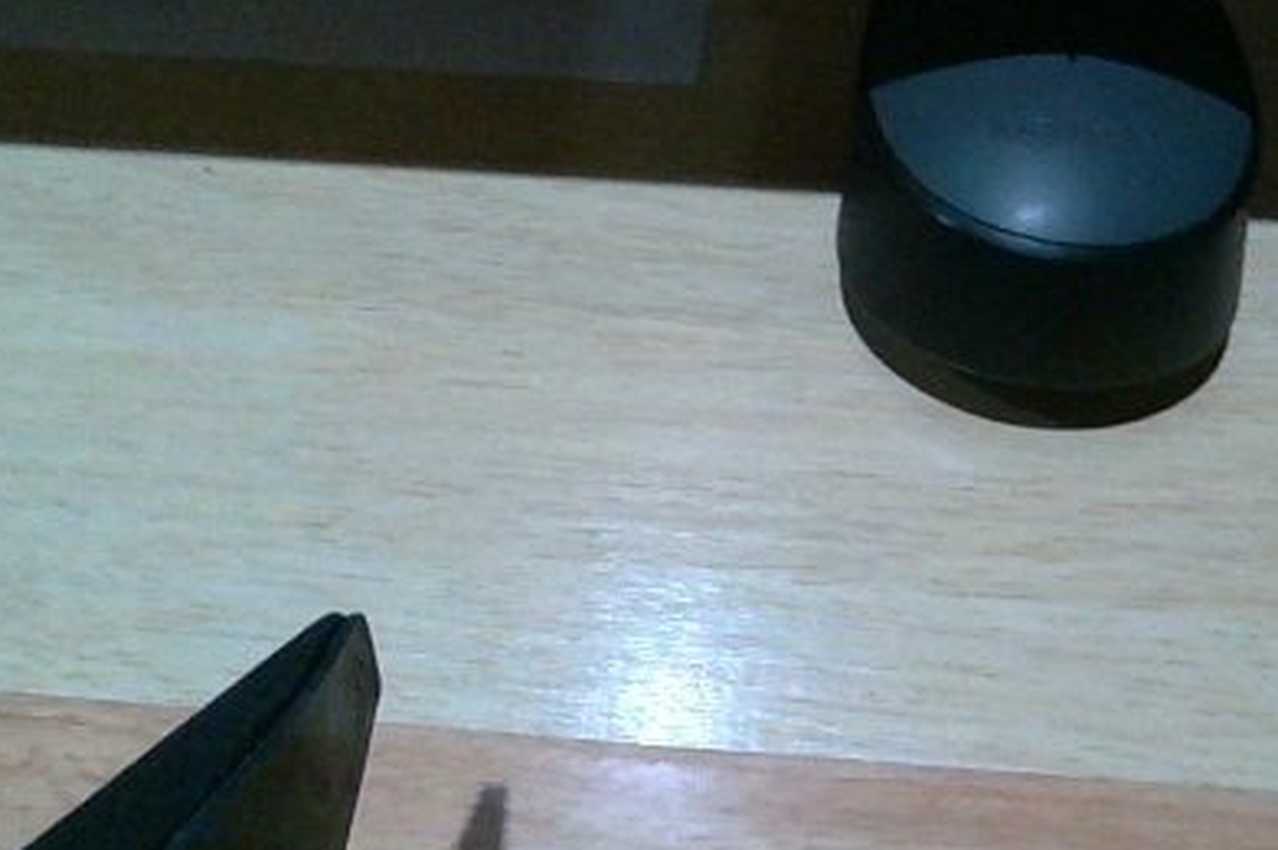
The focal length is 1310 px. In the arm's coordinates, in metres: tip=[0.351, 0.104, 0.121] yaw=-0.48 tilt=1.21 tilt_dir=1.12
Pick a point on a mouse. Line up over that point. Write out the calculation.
Mouse: pixel (1050, 184)
Going straight down, the gripper lands at: (863, 839)
Offset right in the image ~ 0.027 m
Offset up in the image ~ 0.082 m
Image right, in the arm's axes = (cos(yaw), sin(yaw)) = (cos(-0.48), sin(-0.48)) = (0.887, -0.462)
Image up, in the arm's axes = (-sin(yaw), cos(yaw)) = (0.462, 0.887)
Move = offset right * image right + offset up * image up = 0.027 * (0.887, -0.462) + 0.082 * (0.462, 0.887) = (0.062, 0.060) m
Goal = tip + move = (0.351, 0.104) + (0.062, 0.060) = (0.413, 0.164) m
Distance to move = sqrt(0.062**2 + 0.060**2) = 0.086 m
Lined up before the move (within 0.02 m)? 0.086 >= 0.02, so no
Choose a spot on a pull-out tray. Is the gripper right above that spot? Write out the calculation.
Pull-out tray: pixel (374, 413)
Going straight down, the gripper lands at: (863, 839)
Offset right in the image ~ -0.068 m
Offset up in the image ~ 0.065 m
Image right, in the arm's axes = (cos(yaw), sin(yaw)) = (cos(-0.48), sin(-0.48)) = (0.887, -0.462)
Image up, in the arm's axes = (-sin(yaw), cos(yaw)) = (0.462, 0.887)
Move = offset right * image right + offset up * image up = -0.068 * (0.887, -0.462) + 0.065 * (0.462, 0.887) = (-0.030, 0.089) m
Goal = tip + move = (0.351, 0.104) + (-0.030, 0.089) = (0.321, 0.193) m
Distance to move = sqrt((-0.030)**2 + 0.089**2) = 0.094 m
Lined up (within 0.02 m)? 0.094 >= 0.02, so no
